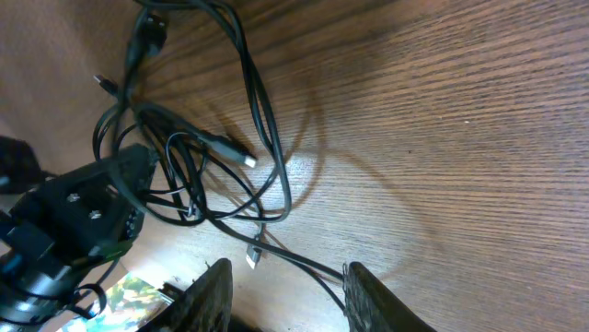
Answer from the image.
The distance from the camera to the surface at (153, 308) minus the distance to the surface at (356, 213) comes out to 225 cm.
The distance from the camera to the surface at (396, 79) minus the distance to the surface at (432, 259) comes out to -4 cm.
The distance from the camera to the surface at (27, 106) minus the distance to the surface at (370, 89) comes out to 37 cm.
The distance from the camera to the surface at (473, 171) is 12 cm.
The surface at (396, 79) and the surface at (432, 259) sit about 10 cm from each other.
